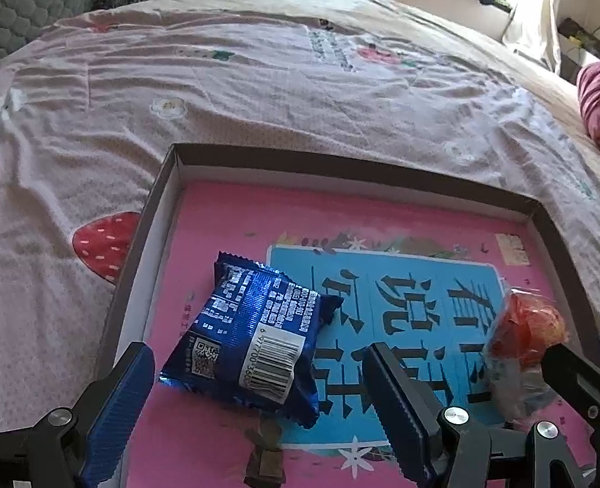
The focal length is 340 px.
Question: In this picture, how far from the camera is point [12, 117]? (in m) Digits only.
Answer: 0.245

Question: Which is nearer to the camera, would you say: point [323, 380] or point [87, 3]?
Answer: point [323, 380]

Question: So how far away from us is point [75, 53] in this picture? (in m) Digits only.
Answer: 0.343

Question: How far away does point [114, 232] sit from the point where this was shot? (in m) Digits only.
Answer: 0.191

